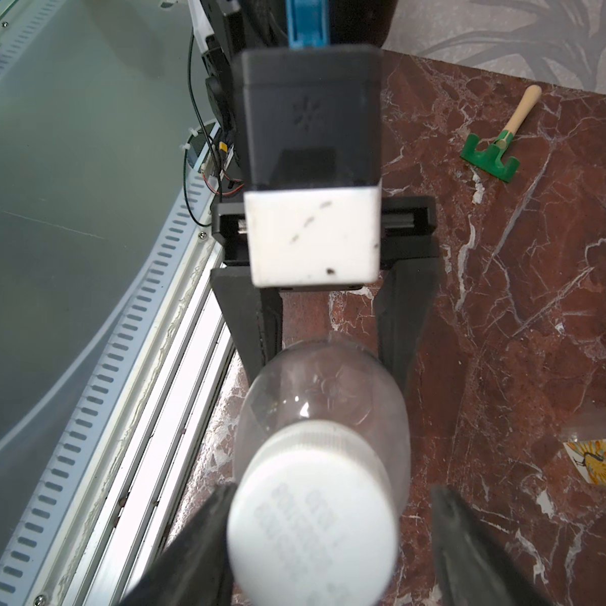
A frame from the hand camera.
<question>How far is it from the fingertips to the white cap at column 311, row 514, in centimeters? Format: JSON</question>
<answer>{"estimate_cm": 2.3}</answer>
